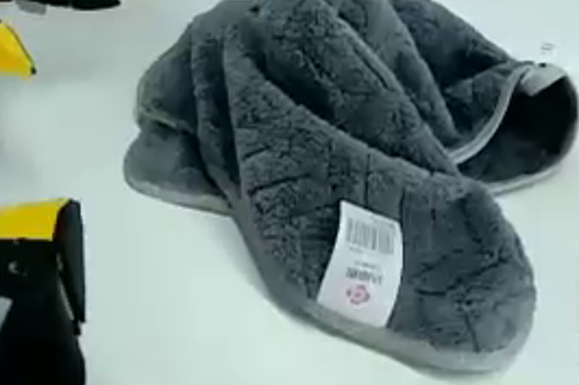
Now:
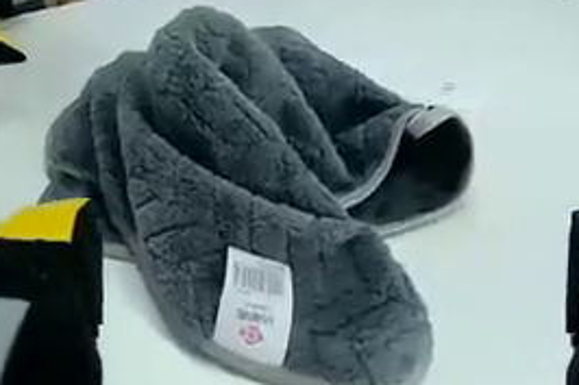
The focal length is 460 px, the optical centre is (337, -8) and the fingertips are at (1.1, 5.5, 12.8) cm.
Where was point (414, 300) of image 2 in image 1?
[523, 263]
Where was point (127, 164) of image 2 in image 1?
[235, 113]
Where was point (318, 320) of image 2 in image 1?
[427, 280]
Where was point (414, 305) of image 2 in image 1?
[523, 268]
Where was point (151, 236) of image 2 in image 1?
[258, 188]
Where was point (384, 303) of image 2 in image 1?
[494, 264]
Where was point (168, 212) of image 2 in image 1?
[280, 163]
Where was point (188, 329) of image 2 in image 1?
[291, 288]
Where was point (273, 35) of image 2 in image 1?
out of view
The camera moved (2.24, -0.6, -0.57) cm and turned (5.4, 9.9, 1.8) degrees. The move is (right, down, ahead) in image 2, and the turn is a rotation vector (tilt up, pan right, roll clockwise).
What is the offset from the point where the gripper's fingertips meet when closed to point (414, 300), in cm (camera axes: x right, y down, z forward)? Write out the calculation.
Match in image 1: (523, 263)
Lens distortion: too large to triangulate
Estimated depth ≈ 16.8 cm
Right of the camera ≈ 3.4 cm
Down from the camera ≈ 13.6 cm
From the fingertips = (right, down, depth) - fingertips = (3.4, 13.6, 16.8) - (1.1, 5.5, 12.8) = (2.3, 8.1, 4.0) cm
If I closed now, would that point be between the fingertips? no
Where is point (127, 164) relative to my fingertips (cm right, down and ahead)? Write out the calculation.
Match in image 1: (235, 113)
Lens distortion: too large to triangulate
Estimated depth ≈ 19.8 cm
Right of the camera ≈ -10.3 cm
Down from the camera ≈ 8.5 cm
From the fingertips = (right, down, depth) - fingertips = (-10.3, 8.5, 19.8) - (1.1, 5.5, 12.8) = (-11.4, 3.0, 7.0) cm
If I closed now, would that point be between the fingertips? no
